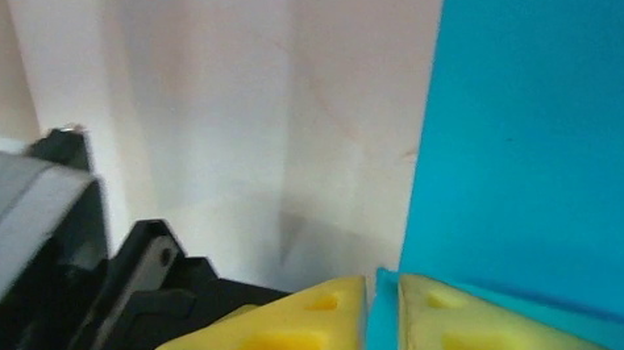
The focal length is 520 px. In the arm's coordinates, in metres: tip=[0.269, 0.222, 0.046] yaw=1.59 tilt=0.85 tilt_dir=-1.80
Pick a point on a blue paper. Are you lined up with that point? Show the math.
Blue paper: at (607, 173)
Going straight down, the gripper lands at: (473, 251)
Error right in the picture ~ 0.024 m
Error up in the picture ~ 0.025 m
Picture right, in the arm's axes = (cos(yaw), sin(yaw)) = (cos(1.59), sin(1.59)) = (-0.019, 1.000)
Picture up, in the arm's axes = (-sin(yaw), cos(yaw)) = (-1.000, -0.019)
Move = error right * picture right + error up * picture up = 0.024 * (-0.019, 1.000) + 0.025 * (-1.000, -0.019) = (-0.025, 0.024) m
New position = tip + move = (0.269, 0.222) + (-0.025, 0.024) = (0.244, 0.246) m
Length of the move = sqrt((-0.025)**2 + 0.024**2) = 0.035 m
Lined up (within 0.02 m)? 0.035 >= 0.02, so no
